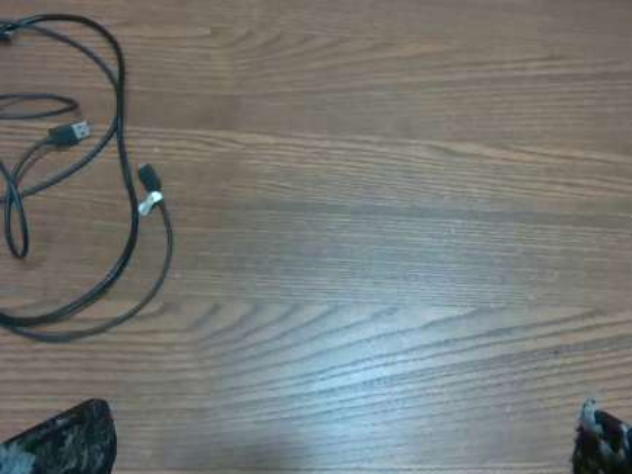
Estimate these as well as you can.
Camera view: the plug at (69, 133) left or right of the gripper?
Answer:
left
How far past the fingertips, in the pointing direction, is the plug at (69, 133)?
Answer:
around 33.5 centimeters
